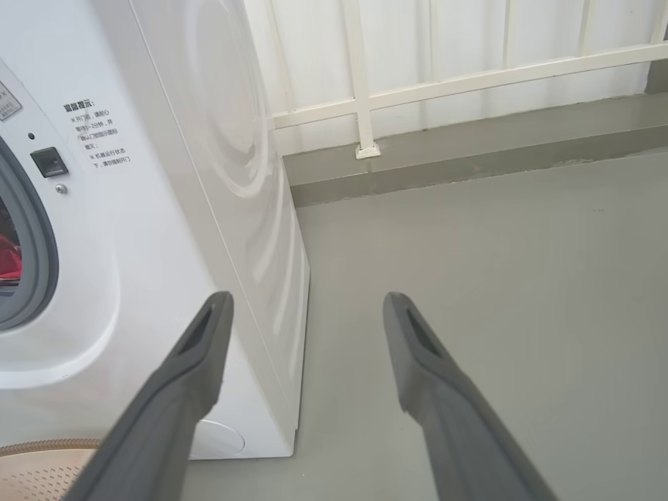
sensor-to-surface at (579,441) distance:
48.2 cm
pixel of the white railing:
(496,77)
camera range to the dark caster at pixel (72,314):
not in the image
